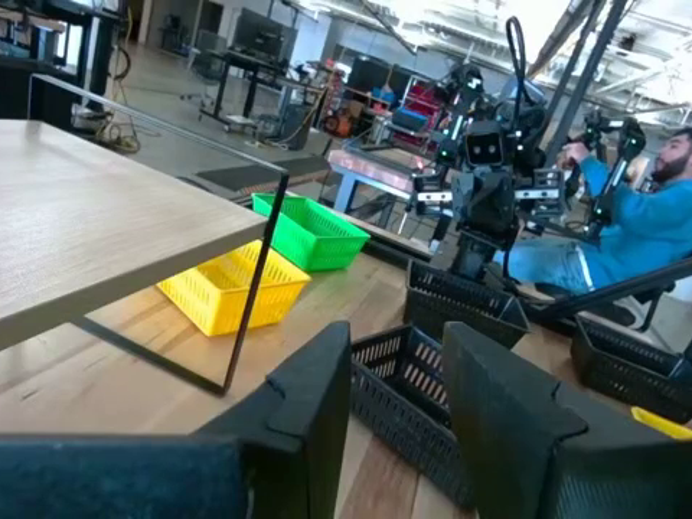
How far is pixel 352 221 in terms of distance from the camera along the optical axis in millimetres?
922

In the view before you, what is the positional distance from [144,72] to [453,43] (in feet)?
7.44

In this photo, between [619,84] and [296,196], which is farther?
[619,84]

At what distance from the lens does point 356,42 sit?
3.56 m

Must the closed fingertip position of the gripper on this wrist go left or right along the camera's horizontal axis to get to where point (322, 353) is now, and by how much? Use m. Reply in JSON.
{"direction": "left", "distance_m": 0.018}

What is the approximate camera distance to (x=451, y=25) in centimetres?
335.2

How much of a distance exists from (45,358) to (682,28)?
13.624 ft

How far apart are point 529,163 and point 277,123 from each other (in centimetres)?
315.6

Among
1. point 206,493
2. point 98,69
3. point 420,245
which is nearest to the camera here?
point 206,493

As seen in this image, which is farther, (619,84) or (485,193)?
(619,84)

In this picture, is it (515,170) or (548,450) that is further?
(515,170)

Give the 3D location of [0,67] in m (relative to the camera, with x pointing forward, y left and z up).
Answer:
(2.634, 1.907, 1.065)

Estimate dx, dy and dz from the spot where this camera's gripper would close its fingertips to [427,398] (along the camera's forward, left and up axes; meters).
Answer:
(0.327, -0.063, -0.111)

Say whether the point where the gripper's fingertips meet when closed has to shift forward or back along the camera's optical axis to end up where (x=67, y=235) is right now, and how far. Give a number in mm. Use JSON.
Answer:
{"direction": "forward", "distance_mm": 95}

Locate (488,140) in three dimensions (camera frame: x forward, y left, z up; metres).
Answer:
(0.566, -0.174, 0.146)

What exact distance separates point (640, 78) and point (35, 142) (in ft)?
13.31

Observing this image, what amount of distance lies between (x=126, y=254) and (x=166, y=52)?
3964 mm

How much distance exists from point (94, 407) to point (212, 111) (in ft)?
10.98

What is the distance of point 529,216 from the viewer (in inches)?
23.08

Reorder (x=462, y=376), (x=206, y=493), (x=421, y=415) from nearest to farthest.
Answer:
(x=206, y=493), (x=462, y=376), (x=421, y=415)

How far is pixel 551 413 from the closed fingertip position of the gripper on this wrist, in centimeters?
4.8

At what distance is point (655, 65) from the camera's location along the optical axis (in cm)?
331.3

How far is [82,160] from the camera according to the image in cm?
29.9

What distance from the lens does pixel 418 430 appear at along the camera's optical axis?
13.21 inches

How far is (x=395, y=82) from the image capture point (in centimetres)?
345.1

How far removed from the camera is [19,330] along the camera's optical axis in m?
0.15

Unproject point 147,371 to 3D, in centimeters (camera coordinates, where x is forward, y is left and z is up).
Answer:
(36.8, 15.5, -8.7)
